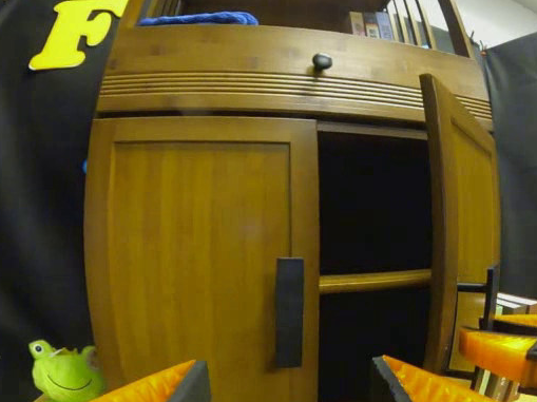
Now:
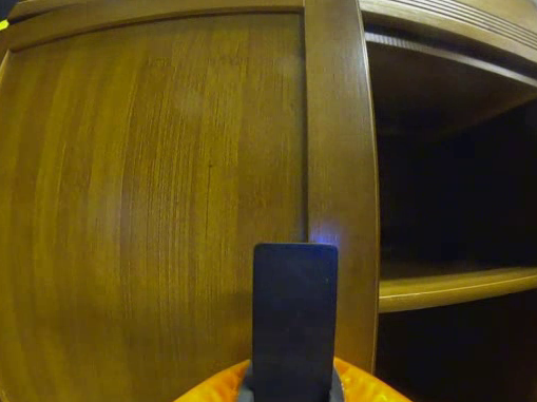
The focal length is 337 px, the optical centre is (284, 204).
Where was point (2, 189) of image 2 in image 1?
[130, 227]
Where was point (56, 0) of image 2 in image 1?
[133, 100]
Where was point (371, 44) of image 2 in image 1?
[336, 132]
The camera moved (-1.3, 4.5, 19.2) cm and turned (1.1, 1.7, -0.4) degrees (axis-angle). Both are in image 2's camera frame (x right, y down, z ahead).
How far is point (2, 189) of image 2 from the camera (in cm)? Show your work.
Match in image 1: (130, 227)
Lens distortion: too large to triangulate
Estimated depth ≈ 15.1 cm
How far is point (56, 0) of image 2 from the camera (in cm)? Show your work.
Match in image 1: (133, 100)
Lens distortion: too large to triangulate
Estimated depth ≈ 17.4 cm
